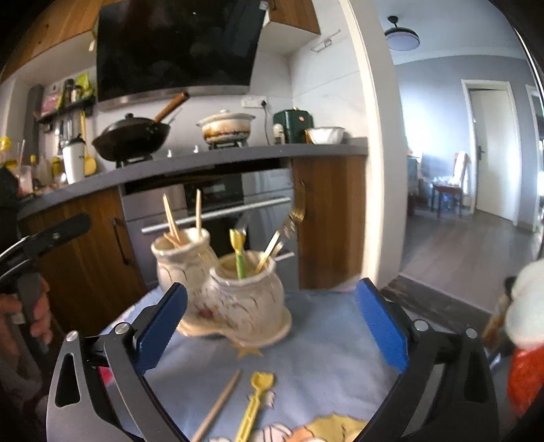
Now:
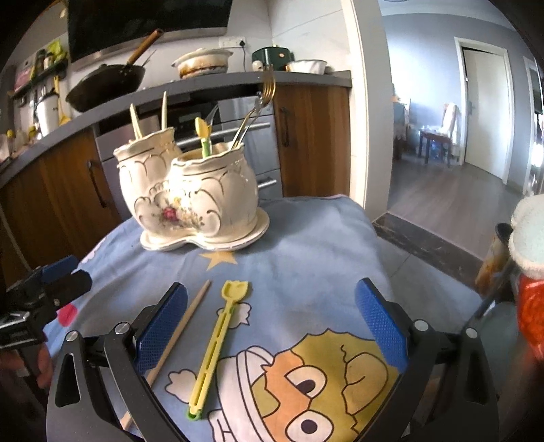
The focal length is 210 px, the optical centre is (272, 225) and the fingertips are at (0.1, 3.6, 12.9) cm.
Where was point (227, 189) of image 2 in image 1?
[260, 305]
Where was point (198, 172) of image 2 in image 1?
[235, 290]
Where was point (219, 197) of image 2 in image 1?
[253, 310]
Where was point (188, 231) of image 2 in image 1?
[221, 325]
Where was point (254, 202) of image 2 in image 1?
[280, 309]
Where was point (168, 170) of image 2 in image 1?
[206, 279]
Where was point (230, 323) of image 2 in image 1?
[259, 408]
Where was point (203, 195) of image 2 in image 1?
[239, 309]
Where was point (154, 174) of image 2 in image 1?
[193, 281]
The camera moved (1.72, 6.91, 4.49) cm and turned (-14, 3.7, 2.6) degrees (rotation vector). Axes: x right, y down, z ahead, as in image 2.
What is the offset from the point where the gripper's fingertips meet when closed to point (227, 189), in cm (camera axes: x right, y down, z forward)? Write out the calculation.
Match in image 1: (260, 305)
Lens distortion: too large to triangulate
Depth by eye ≈ 19.6 cm
Right of the camera = (x − centre x) × depth / focal length = (227 − 272) × 19.6 / 210 = -4.2 cm
Down from the camera = (y − centre y) × depth / focal length = (189 − 225) × 19.6 / 210 = -3.4 cm
From the fingertips = (right, down, depth) − fingertips = (-4.2, -3.4, 19.6) − (0.1, 3.6, 12.9) = (-4.3, -7.0, 6.7) cm
Between the fingers? no
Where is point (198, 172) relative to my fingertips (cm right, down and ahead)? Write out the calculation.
Match in image 1: (235, 290)
Lens distortion: too large to triangulate
Depth by eye ≈ 18.5 cm
Right of the camera ≈ -7.0 cm
Down from the camera ≈ -5.0 cm
From the fingertips = (right, down, depth) − fingertips = (-7.0, -5.0, 18.5) − (0.1, 3.6, 12.9) = (-7.1, -8.6, 5.6) cm
Between the fingers? no
